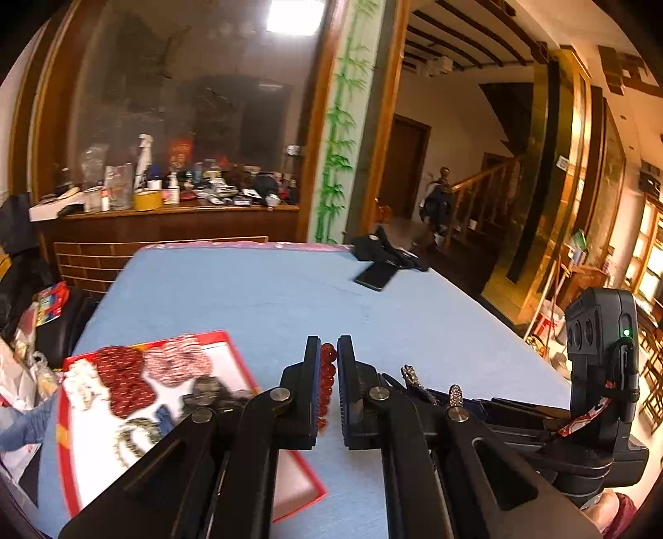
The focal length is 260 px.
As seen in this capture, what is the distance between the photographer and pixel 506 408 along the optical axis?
0.14 metres

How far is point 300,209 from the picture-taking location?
880 millimetres

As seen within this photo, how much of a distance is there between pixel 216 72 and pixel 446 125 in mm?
4917

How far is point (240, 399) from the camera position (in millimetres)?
225

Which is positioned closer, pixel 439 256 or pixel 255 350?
pixel 255 350

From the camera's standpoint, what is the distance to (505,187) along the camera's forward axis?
110.75 inches

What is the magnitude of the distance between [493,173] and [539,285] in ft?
6.40

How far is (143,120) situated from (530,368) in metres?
1.41

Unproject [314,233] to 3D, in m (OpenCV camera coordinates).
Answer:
(-0.067, -0.190, 1.100)

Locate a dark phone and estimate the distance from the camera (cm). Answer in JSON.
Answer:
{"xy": [375, 275], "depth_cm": 65.1}

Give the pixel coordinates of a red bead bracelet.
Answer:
(326, 375)

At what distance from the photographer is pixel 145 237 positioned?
2.283ft

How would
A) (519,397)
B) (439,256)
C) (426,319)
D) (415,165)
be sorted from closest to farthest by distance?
1. (519,397)
2. (426,319)
3. (439,256)
4. (415,165)

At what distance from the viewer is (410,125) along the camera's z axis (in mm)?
4091

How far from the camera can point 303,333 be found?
417mm

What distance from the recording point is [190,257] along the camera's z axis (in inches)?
22.72

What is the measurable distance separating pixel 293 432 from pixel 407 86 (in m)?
5.27

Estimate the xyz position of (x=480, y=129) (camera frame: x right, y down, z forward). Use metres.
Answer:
(3.066, -3.002, 3.883)

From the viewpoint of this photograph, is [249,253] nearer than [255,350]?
No
